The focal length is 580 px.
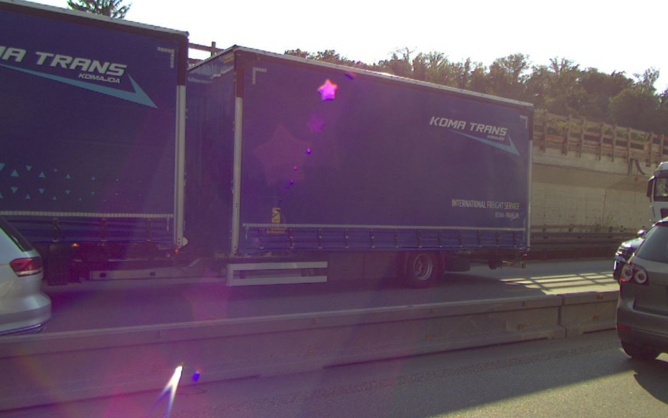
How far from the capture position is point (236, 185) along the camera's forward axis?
363 inches

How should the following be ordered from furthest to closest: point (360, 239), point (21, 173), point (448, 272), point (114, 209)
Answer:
1. point (448, 272)
2. point (360, 239)
3. point (114, 209)
4. point (21, 173)

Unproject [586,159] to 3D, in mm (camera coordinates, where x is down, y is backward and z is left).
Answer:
(-2210, -28178, -11583)

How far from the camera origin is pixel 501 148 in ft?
43.5

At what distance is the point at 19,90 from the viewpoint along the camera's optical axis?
7.18 metres

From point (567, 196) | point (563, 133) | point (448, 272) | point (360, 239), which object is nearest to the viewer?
point (360, 239)

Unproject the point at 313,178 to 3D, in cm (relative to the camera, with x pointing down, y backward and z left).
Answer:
(-52, -1014, 37)

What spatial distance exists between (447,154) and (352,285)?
11.1 feet

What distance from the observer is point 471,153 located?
12.7 metres

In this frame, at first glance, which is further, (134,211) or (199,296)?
(199,296)

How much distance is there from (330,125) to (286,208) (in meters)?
1.70

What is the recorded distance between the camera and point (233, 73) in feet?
30.8

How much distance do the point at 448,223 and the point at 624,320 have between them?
7009 mm

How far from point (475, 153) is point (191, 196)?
6642 millimetres

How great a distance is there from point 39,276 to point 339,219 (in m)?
6.42

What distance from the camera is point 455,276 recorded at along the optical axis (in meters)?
13.1

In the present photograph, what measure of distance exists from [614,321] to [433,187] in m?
6.78

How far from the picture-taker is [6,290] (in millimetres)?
4464

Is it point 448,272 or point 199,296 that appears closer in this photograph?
point 199,296

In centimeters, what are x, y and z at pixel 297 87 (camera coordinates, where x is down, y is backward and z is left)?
(-199, -988, 63)

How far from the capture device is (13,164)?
715cm

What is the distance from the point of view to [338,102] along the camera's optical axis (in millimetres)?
10442
